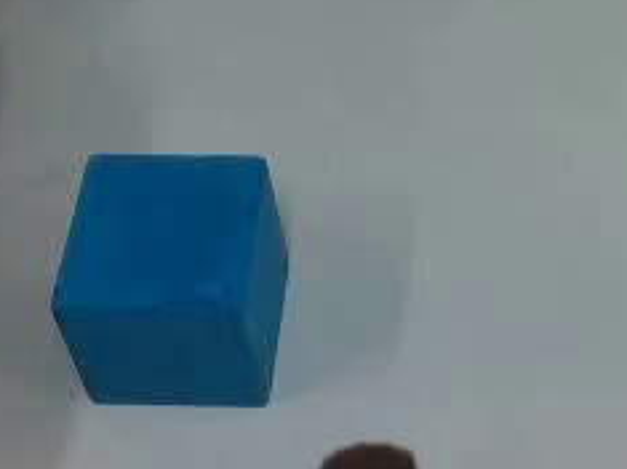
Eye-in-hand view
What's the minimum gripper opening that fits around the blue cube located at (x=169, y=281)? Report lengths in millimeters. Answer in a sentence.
Measured across, the blue cube located at (x=169, y=281) comes to 63 mm.

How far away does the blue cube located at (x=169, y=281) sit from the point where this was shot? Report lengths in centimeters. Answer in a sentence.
Measured from the camera, the blue cube located at (x=169, y=281) is 41.0 cm away.

